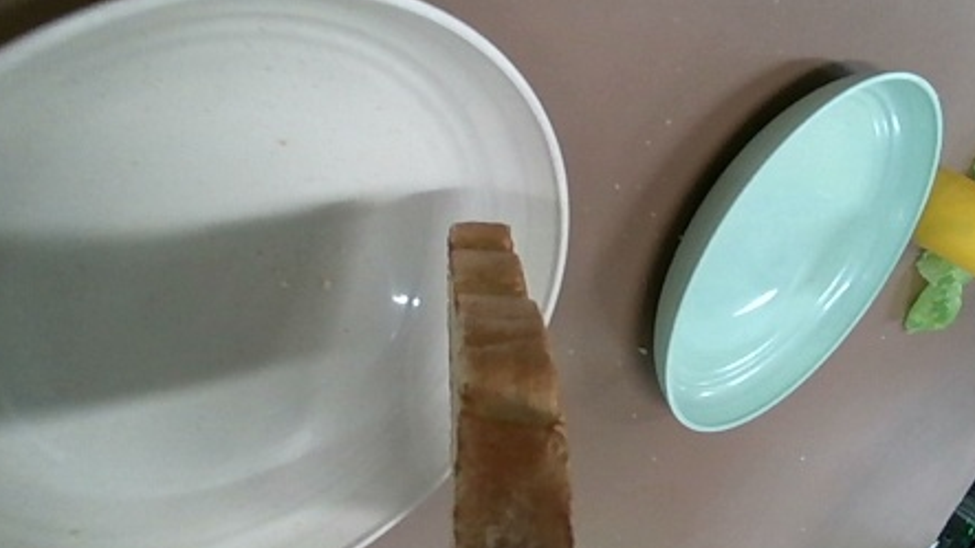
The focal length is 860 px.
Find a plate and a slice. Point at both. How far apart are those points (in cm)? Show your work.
Plate: pixel (130, 344), depth ~ 21.9 cm
Slice: pixel (513, 476), depth ~ 12.7 cm
Difference in the image plane ~ 10.7 cm
Depth difference = 21.9 - 12.7 = 9.2 cm
Distance = sqrt(difference in the image plane**2 + depth difference**2) = sqrt(10.7**2 + 9.2**2) = 14.1 cm
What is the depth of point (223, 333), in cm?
23.7
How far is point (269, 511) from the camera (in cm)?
28.0
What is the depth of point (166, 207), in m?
0.206
